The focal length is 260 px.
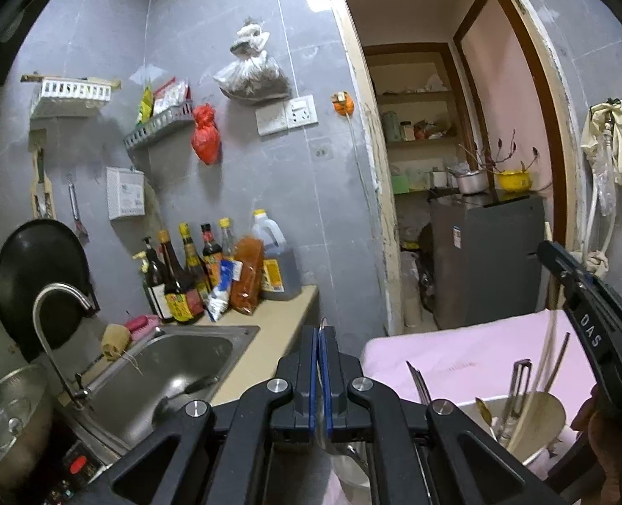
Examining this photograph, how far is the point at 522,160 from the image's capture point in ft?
3.303

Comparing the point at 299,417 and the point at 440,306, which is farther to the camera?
the point at 440,306

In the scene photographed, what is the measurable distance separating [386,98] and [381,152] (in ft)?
4.742

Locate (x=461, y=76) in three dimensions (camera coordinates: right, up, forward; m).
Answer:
(1.107, 1.345, 1.376)

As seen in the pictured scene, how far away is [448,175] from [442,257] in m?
0.730

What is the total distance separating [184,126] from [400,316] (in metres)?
0.934

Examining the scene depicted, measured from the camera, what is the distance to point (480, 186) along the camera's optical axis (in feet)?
3.830

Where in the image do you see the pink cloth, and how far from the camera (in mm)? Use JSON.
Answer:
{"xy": [460, 353], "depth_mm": 351}

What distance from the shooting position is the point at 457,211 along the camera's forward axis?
1.035 meters

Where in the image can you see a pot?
[12,416]

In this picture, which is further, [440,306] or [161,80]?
[440,306]

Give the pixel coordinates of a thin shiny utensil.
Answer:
(321, 323)

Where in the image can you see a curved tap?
(37,315)

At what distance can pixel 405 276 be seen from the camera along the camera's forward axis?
158.7 centimetres

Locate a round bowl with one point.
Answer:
(545,416)

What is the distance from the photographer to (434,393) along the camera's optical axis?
292 mm

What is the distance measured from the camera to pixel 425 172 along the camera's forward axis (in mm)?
1797

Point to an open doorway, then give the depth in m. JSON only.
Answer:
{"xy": [448, 184], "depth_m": 1.682}

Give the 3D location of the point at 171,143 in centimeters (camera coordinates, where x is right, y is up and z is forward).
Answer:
(-48.5, 38.4, 75.7)

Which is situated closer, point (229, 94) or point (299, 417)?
point (299, 417)

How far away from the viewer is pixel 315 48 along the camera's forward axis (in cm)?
58.3

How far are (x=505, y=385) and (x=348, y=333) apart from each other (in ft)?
1.892

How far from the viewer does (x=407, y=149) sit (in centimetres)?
181.1
